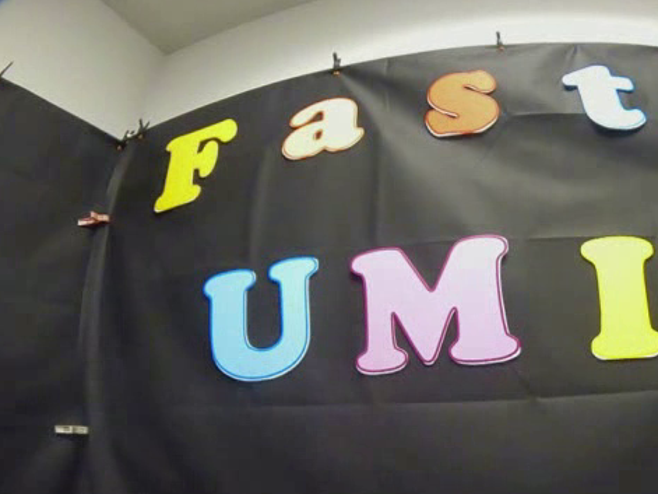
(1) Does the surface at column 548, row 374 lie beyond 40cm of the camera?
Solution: yes
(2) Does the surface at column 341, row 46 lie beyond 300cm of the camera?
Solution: no
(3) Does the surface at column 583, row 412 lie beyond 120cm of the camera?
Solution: no
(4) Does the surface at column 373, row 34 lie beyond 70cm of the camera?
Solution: yes
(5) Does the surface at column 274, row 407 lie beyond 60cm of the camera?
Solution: yes
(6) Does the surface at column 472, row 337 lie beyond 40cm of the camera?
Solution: yes
